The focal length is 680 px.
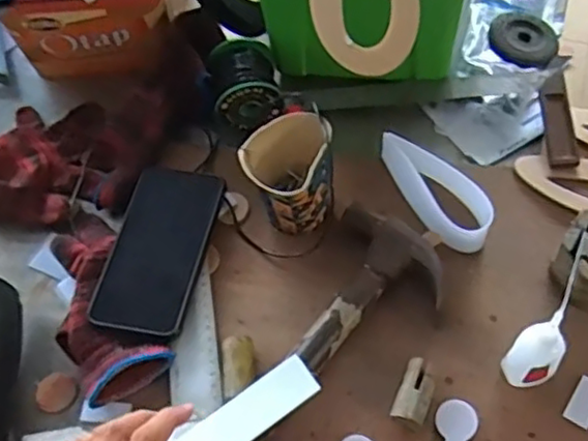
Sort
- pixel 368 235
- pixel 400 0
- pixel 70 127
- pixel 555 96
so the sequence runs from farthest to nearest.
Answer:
pixel 70 127 → pixel 555 96 → pixel 368 235 → pixel 400 0

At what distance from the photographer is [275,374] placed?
529 mm

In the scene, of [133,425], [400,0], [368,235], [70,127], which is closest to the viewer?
[133,425]

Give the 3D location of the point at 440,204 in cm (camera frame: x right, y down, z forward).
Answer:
(12.8, -1.4, 59.1)

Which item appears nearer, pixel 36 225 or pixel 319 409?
pixel 319 409

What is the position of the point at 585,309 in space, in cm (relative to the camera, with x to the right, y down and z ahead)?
(24.1, 7.3, 55.3)

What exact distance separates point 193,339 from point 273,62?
30.9 centimetres

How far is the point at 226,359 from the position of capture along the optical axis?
1.816ft

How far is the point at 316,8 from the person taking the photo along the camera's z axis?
546 millimetres

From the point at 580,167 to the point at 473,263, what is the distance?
142mm

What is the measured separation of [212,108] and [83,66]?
180mm

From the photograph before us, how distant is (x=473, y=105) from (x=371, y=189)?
0.472 ft

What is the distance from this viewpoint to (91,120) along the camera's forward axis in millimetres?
740

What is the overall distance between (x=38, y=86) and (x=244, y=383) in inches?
17.93

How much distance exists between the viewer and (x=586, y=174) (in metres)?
0.62

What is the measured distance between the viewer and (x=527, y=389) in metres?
0.54

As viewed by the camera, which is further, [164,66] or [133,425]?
[164,66]

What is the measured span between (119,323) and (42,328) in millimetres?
112

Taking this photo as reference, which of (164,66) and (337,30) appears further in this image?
(164,66)

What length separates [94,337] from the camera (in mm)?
572

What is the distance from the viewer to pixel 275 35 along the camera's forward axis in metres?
0.69

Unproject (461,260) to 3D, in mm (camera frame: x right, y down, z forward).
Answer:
(149, 36, 602)

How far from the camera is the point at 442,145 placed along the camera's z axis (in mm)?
676
